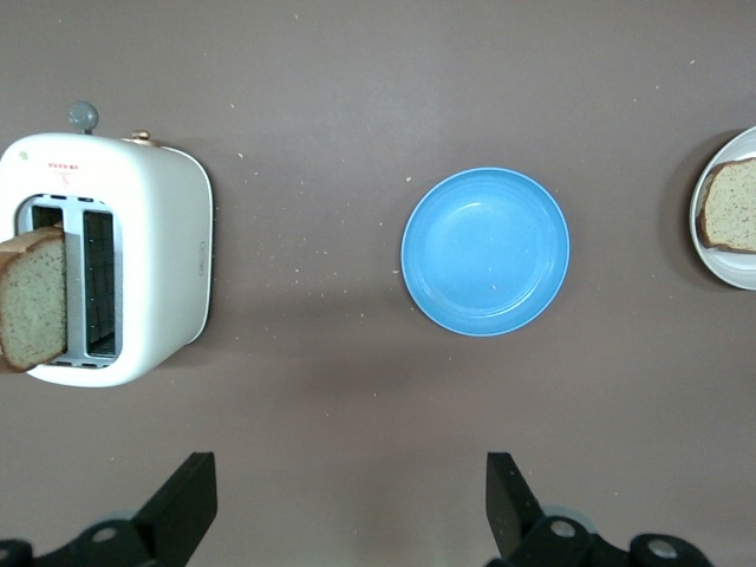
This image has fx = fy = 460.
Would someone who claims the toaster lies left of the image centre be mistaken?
No

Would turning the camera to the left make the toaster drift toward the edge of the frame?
No

